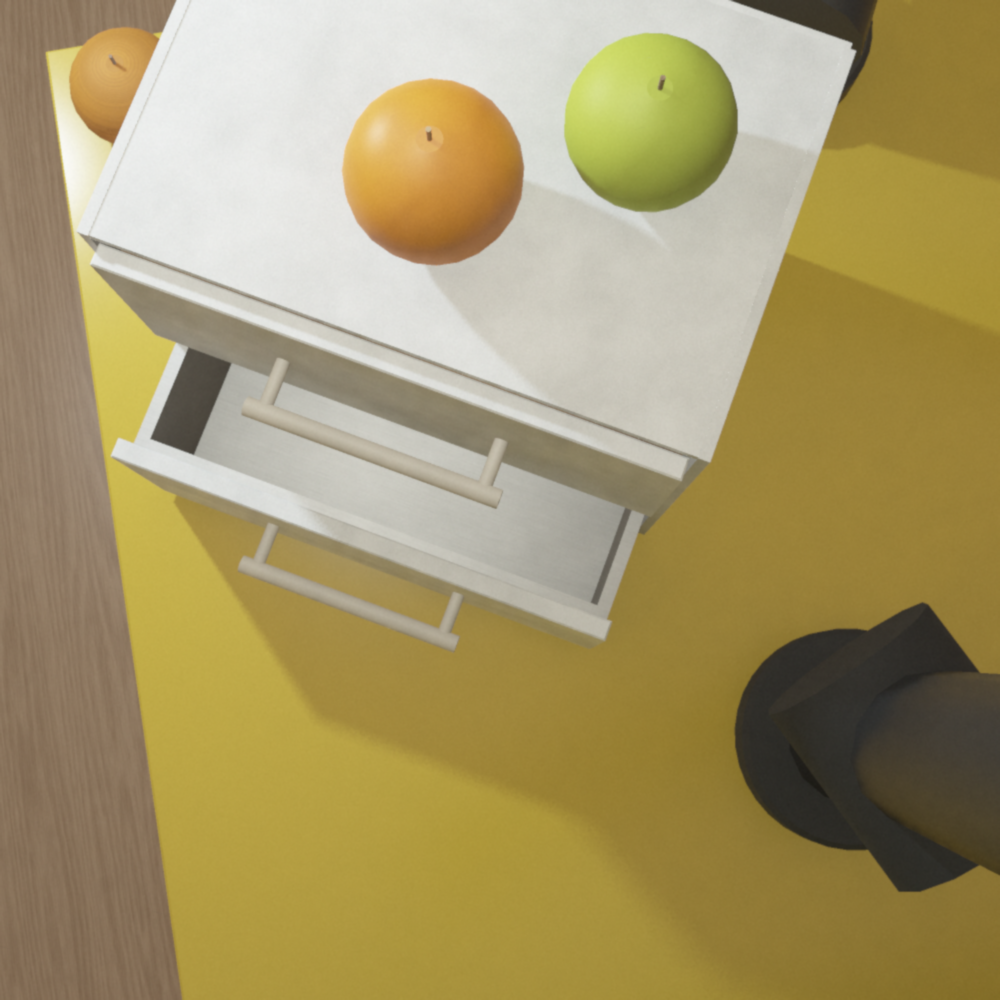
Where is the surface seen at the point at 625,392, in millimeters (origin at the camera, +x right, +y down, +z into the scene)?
(60, -52, 647)

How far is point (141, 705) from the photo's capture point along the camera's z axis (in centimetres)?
90.8

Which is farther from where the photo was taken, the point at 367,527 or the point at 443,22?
the point at 367,527

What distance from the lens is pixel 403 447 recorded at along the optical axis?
925mm

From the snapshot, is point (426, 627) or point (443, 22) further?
point (426, 627)

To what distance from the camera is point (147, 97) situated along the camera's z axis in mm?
667

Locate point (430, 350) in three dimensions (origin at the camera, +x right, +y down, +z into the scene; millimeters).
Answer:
(-34, -72, 650)

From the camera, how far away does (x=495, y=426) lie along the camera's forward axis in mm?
686

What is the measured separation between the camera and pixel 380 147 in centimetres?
58.8

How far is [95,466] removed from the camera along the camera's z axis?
1587mm

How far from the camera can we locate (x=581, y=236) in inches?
25.91

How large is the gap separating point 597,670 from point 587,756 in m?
0.058

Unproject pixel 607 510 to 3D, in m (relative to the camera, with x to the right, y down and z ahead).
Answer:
(0.073, 0.007, 0.919)

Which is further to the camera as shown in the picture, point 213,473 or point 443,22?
point 213,473

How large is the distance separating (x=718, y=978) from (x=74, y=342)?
1096 millimetres

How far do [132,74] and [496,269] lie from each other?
383mm

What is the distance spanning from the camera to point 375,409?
76.5 cm

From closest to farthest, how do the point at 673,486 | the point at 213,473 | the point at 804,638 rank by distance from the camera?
the point at 673,486 → the point at 213,473 → the point at 804,638

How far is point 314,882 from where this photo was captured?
891 millimetres

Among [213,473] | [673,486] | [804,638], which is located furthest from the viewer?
[804,638]

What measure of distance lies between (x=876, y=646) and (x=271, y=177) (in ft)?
1.308

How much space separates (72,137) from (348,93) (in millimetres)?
382

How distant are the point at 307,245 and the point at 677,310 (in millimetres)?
183
